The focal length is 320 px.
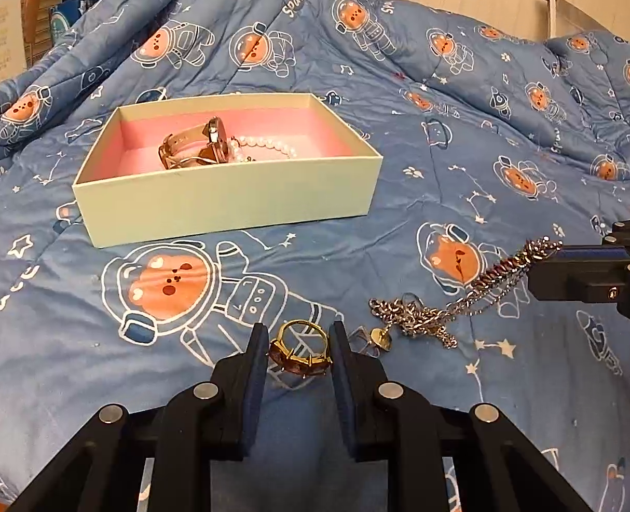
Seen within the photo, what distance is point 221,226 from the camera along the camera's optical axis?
0.200 meters

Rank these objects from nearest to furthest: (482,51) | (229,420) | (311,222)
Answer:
(229,420) < (311,222) < (482,51)

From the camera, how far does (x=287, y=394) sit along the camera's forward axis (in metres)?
0.131

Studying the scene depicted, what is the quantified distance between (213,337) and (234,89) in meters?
0.379

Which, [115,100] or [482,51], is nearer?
[115,100]

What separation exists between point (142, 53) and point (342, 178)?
0.349 meters

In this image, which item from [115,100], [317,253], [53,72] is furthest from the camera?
[115,100]

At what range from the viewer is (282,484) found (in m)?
0.101

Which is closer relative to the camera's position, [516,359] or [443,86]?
[516,359]

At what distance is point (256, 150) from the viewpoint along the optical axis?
29.5 cm

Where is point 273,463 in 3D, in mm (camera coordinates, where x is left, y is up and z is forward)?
(16, -83, 107)

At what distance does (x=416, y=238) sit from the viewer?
0.234m

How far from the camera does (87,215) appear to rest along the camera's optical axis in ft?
0.514

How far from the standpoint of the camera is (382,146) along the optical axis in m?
0.340

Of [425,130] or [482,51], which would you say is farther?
[482,51]

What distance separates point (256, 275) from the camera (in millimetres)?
179

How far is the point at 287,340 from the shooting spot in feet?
0.502

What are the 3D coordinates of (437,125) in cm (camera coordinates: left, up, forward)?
(-17.1, 17.7, 38.9)

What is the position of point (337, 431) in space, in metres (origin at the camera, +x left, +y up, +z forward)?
(-0.010, -0.075, 0.121)

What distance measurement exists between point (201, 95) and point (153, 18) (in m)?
0.176

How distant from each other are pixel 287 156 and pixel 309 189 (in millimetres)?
108

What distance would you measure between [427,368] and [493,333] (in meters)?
0.061

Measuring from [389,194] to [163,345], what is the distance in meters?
0.215
